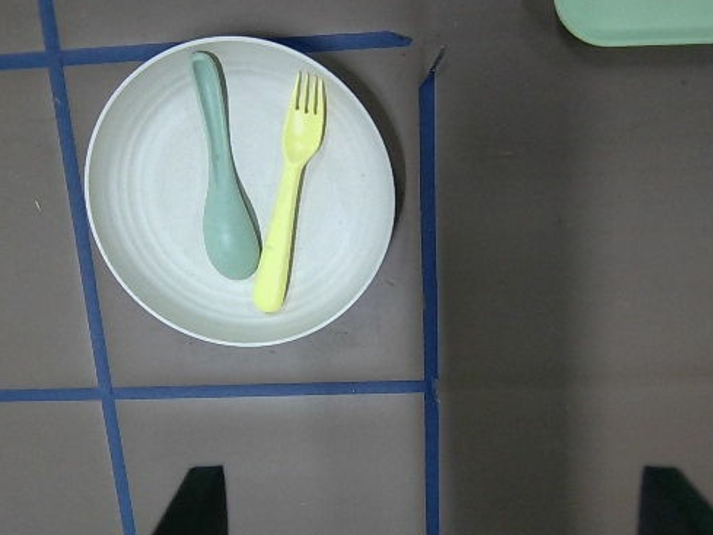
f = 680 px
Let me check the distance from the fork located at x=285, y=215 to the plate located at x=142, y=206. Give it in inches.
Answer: ~3.9 in
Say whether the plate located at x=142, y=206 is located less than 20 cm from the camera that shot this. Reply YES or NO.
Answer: NO
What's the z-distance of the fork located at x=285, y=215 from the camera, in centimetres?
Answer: ~44.9 cm
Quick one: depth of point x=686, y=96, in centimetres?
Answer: ~42.4 cm
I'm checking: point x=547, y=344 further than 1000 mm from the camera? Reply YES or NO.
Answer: NO
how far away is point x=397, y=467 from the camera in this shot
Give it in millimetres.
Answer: ~505 mm
